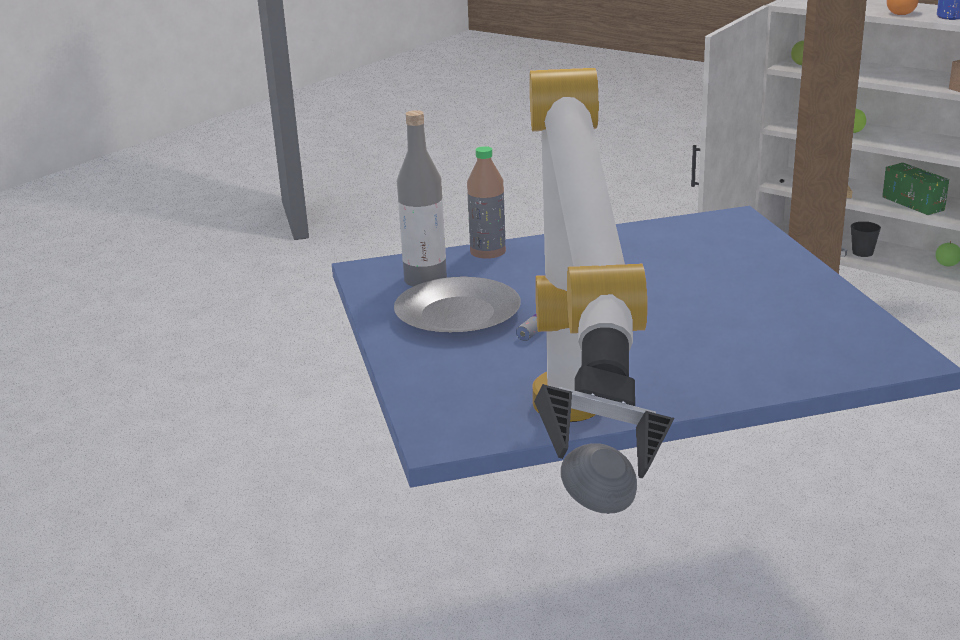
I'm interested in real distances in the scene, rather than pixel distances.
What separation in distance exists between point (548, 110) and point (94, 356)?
2089mm

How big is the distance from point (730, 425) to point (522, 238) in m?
0.71

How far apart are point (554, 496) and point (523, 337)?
0.78m

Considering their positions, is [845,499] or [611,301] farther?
[845,499]

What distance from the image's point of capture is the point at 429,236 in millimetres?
2057

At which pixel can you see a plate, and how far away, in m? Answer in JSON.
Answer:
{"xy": [457, 304], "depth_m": 2.023}

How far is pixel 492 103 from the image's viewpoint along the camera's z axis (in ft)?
17.14

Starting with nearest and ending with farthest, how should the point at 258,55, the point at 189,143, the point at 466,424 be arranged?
the point at 466,424, the point at 189,143, the point at 258,55

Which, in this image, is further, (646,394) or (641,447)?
(646,394)

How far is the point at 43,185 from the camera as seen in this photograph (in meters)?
4.51

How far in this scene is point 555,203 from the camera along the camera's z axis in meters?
1.58

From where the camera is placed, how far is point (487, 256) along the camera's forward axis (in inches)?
86.49

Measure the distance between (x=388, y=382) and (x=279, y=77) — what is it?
6.950 feet

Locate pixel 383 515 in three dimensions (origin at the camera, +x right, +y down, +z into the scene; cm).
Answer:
(-20.4, 41.4, 255.5)

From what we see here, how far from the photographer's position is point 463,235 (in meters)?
3.91

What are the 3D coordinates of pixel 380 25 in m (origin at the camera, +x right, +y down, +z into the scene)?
(-0.486, -1.439, 5.901)

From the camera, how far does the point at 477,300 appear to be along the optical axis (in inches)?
80.07

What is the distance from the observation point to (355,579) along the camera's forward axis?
7.771 ft
